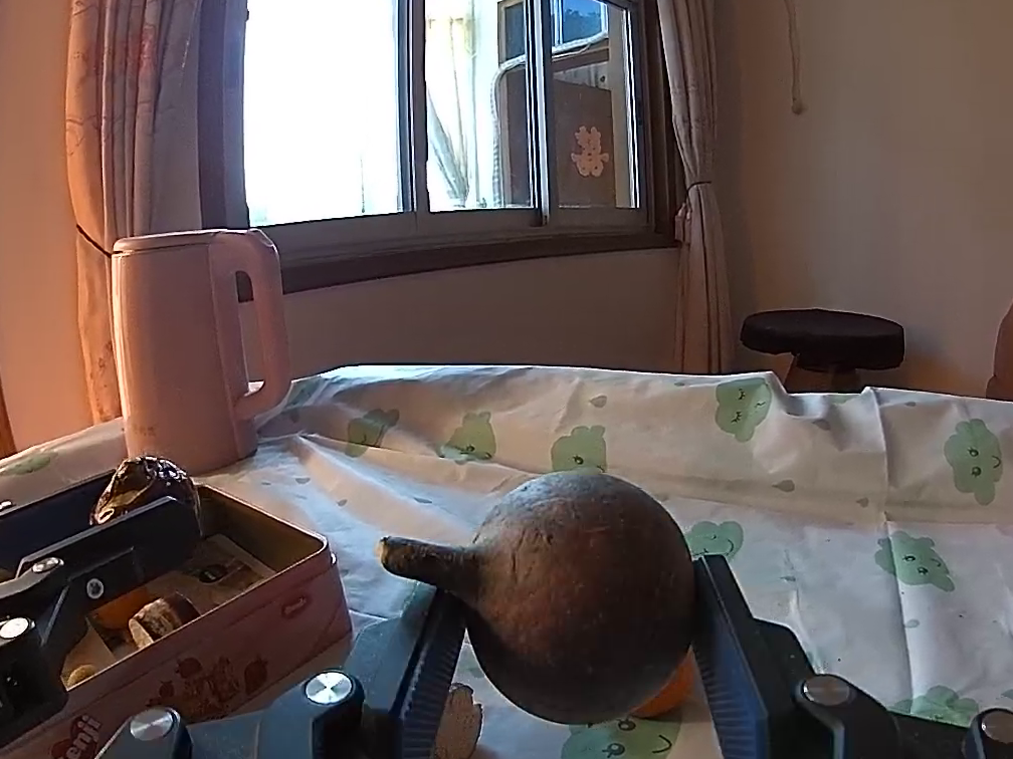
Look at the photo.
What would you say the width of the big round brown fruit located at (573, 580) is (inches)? approximately 1.6 in
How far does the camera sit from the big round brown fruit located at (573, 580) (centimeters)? approximately 9.7 cm
